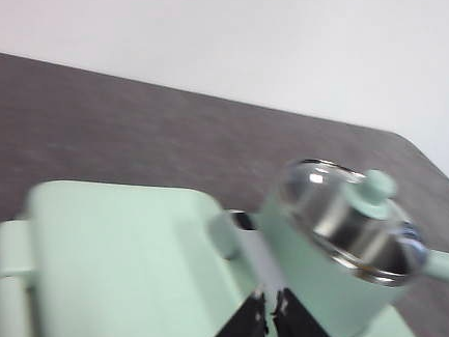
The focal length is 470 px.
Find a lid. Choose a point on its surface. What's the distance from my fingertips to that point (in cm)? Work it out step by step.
Where the fingertips would meet: at (275, 305), depth ≈ 12.3 cm
Lid: at (342, 207), depth ≈ 41.6 cm
Ahead = object depth − fingertip depth = 41.6 − 12.3 = 29.3 cm
Right of the fingertips ≈ 6.2 cm
Down from the fingertips ≈ -1.6 cm
Straight-line distance = √(ahead² + right² + down²) = √(29.3² + 6.2² + (-1.6)²) = 30.0 cm
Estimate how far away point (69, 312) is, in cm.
29.1
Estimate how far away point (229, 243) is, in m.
0.379
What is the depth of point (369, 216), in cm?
40.8
